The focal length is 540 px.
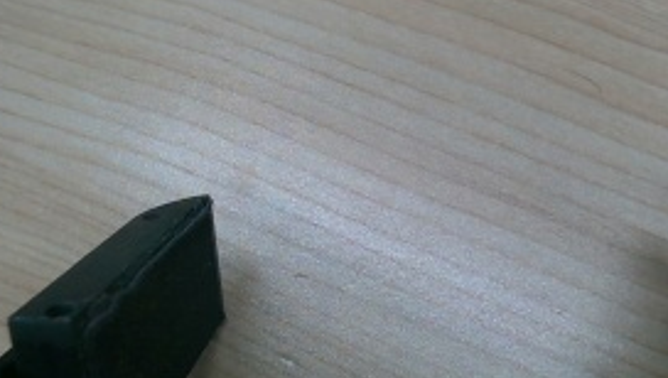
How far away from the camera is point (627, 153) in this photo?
0.103 m

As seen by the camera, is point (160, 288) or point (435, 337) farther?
point (435, 337)

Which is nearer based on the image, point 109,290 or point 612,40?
point 109,290

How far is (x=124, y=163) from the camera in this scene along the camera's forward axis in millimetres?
117

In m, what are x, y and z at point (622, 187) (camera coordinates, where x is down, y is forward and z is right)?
(0.000, 0.101, 0.058)

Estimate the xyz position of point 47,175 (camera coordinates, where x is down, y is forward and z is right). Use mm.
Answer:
(-3, 118, -58)

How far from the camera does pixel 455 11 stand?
0.121 m

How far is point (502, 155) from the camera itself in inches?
4.21

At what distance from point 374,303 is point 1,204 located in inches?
3.09

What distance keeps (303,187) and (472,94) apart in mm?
41

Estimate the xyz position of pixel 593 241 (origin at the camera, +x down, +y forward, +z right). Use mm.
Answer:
(10, 98, 50)

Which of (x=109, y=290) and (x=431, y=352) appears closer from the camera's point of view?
(x=109, y=290)

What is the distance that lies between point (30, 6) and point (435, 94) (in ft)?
0.324

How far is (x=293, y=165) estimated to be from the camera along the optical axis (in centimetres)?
11.2

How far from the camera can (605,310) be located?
3.66 inches

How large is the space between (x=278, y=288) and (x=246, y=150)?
0.030 meters

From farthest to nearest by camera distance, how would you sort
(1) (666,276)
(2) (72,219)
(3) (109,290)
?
(2) (72,219) > (1) (666,276) > (3) (109,290)

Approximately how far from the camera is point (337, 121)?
0.115 meters

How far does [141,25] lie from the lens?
0.427ft

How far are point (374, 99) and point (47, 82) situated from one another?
0.073 m

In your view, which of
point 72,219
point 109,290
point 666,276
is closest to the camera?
point 109,290

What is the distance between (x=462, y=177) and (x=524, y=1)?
0.048 metres

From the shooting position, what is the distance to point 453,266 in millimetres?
100
